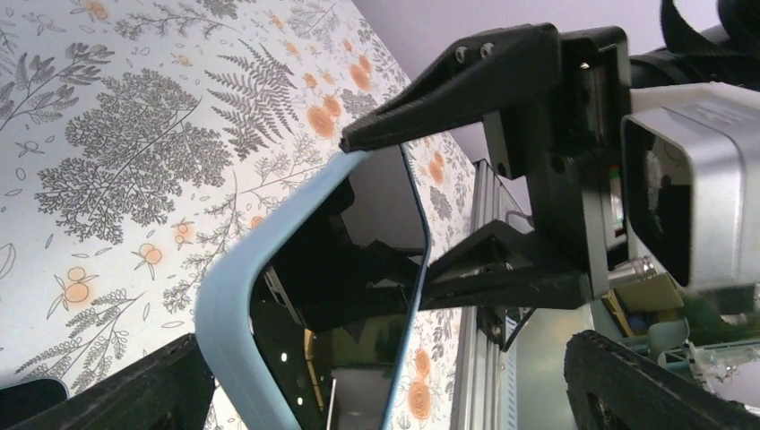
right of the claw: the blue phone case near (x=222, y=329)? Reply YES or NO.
NO
